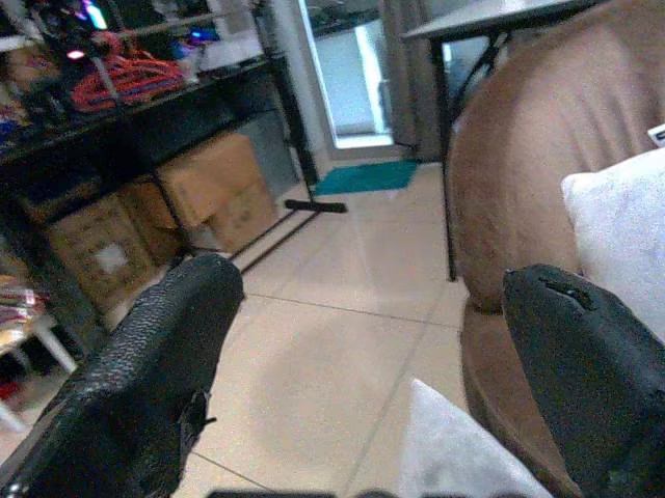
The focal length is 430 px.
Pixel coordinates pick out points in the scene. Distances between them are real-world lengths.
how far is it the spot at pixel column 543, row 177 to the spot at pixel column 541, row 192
about 2.1 centimeters
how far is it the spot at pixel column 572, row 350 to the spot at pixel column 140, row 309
about 7.4 centimeters
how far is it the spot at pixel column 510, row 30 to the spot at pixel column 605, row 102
about 35.0 centimeters
